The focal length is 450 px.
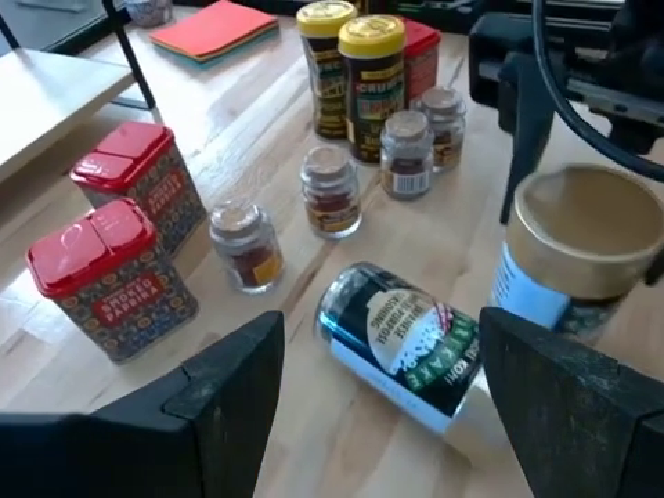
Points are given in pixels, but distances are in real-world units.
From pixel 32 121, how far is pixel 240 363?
1.483ft

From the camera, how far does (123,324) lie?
0.881ft

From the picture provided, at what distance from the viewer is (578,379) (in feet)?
0.222

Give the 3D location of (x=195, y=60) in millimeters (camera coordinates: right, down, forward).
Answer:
(-165, -228, 541)

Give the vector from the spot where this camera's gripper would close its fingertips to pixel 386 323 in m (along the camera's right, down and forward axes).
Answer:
(0.017, 0.017, 0.117)

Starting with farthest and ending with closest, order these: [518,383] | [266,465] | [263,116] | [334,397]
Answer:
1. [263,116]
2. [334,397]
3. [266,465]
4. [518,383]

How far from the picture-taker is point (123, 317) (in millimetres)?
266

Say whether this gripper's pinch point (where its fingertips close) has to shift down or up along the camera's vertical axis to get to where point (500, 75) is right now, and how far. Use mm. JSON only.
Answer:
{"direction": "up", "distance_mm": 109}

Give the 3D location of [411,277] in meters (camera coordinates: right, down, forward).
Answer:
(0.055, 0.020, 0.308)

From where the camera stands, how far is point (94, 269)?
0.236 meters

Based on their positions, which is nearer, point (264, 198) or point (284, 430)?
point (284, 430)

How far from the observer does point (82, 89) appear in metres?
0.447

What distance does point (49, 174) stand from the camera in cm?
43.3

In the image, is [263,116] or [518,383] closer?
[518,383]

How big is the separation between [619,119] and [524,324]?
0.624ft

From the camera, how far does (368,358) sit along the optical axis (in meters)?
0.228

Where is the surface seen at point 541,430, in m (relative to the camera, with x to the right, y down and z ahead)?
(0.037, 0.032, 0.078)

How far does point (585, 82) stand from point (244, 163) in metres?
0.281

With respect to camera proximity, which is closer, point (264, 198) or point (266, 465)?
point (266, 465)

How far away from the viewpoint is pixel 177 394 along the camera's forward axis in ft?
0.210

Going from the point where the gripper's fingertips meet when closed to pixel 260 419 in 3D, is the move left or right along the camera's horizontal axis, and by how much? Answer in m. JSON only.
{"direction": "left", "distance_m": 0.025}

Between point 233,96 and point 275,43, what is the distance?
0.412ft

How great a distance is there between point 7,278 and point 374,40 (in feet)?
1.085

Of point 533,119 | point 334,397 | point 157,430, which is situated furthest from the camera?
point 334,397

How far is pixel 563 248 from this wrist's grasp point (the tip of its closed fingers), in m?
0.104

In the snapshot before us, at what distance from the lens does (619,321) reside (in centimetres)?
26.9
